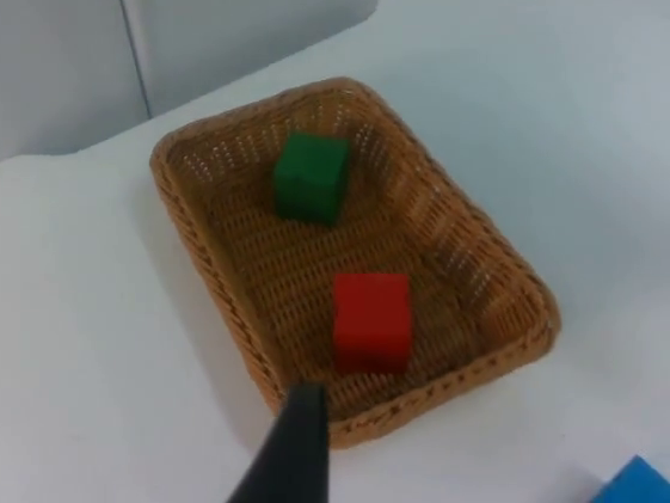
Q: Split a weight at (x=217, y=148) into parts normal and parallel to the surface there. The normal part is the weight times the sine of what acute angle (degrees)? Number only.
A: 17
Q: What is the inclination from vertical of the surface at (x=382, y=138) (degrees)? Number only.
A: 21
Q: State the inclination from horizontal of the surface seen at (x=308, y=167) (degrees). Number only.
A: 1
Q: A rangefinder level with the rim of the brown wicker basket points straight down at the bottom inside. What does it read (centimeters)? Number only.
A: 5.7
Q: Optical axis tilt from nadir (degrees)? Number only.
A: 37
